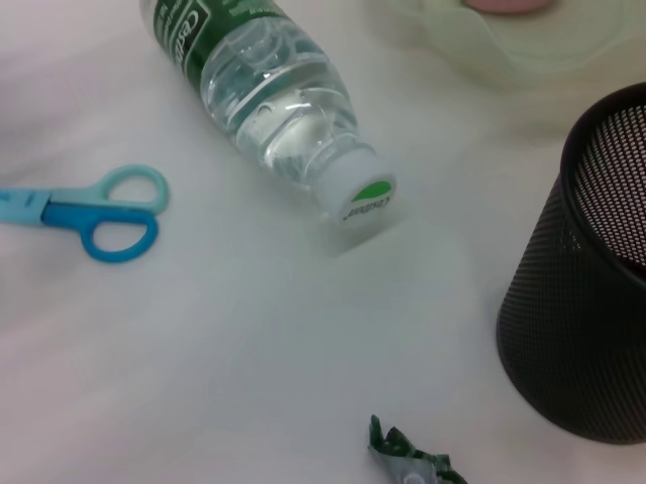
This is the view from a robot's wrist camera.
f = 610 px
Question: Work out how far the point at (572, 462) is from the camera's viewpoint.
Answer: About 22.5 cm

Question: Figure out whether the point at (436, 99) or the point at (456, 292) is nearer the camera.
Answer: The point at (456, 292)

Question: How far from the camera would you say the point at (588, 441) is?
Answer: About 22.8 cm

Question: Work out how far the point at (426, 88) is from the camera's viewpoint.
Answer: About 33.4 cm

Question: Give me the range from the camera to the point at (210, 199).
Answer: About 29.9 cm

